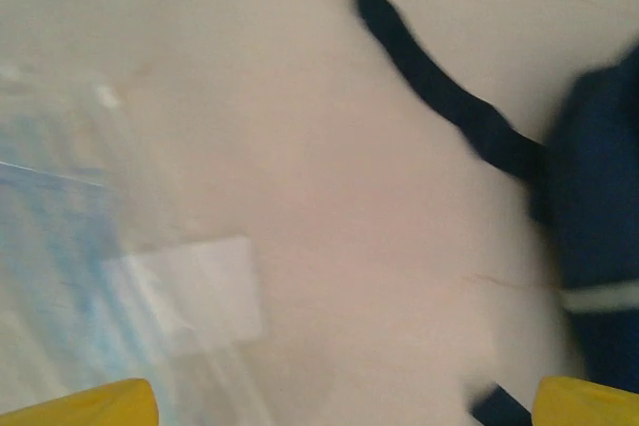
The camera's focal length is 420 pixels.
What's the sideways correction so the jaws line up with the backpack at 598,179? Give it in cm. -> right by 12.3
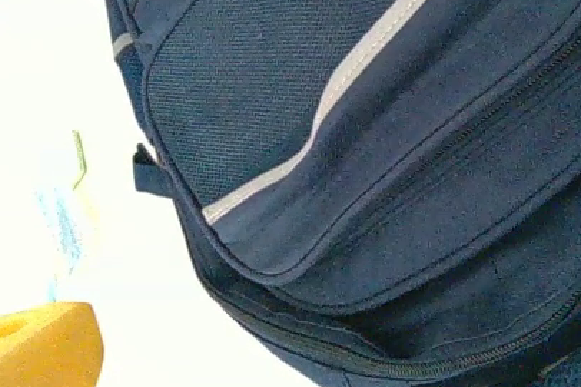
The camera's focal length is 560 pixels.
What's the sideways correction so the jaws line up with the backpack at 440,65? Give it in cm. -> right by 2.3
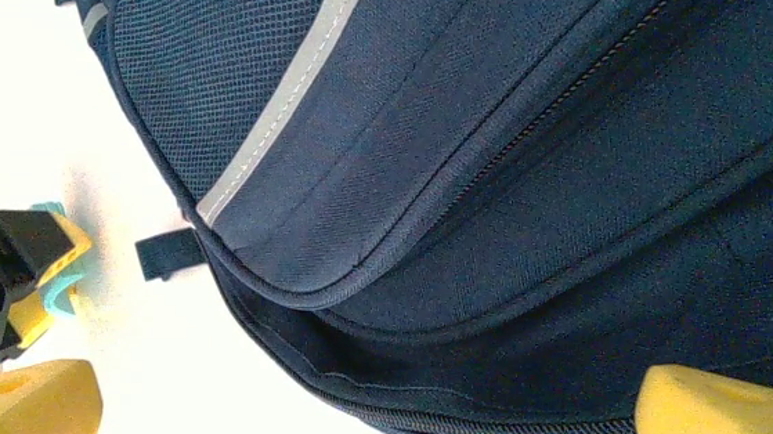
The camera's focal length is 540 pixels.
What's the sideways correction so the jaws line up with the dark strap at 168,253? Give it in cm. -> left by 11.9
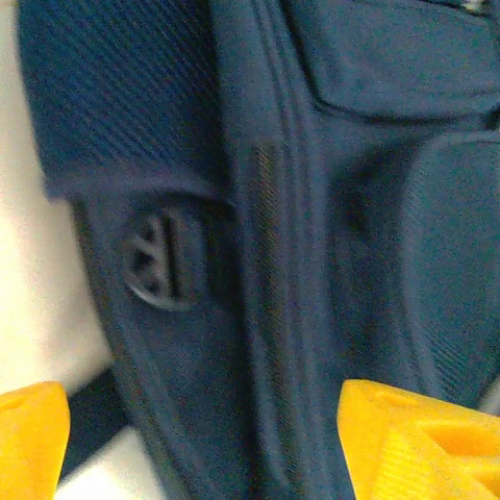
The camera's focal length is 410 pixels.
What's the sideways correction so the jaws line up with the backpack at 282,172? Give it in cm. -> right by 2.1
